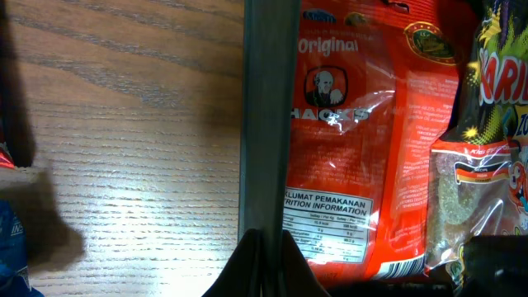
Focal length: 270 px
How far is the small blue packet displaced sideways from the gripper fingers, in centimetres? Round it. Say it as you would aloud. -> left eleven centimetres
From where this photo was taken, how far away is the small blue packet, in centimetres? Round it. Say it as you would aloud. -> eleven centimetres
